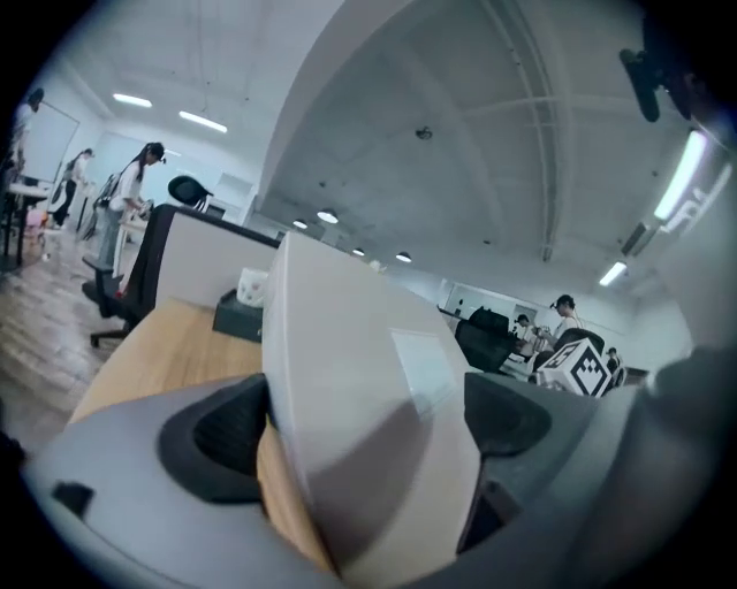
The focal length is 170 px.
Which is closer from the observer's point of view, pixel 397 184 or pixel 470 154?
pixel 470 154

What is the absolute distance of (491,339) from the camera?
4.075 feet

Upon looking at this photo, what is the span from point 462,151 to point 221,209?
519.4 cm

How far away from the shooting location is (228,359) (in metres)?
0.27

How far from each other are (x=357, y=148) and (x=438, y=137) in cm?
149.7

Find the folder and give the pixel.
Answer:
(356, 392)

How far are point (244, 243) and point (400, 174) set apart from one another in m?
3.57

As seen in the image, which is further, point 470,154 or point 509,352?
point 470,154

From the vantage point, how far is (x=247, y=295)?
15.42 inches

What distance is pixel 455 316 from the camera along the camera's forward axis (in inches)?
59.07

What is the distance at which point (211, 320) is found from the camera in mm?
358

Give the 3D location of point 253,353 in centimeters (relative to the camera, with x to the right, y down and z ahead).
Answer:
(-25.4, 13.7, 33.1)

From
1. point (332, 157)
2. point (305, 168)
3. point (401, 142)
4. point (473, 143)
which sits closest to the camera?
point (473, 143)

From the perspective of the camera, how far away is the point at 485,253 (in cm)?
434.4

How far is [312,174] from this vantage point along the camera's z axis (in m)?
3.67

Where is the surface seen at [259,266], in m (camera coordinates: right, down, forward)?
(-0.334, -0.078, 0.477)

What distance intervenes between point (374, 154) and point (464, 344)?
11.242 ft

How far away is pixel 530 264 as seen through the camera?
338.7 cm
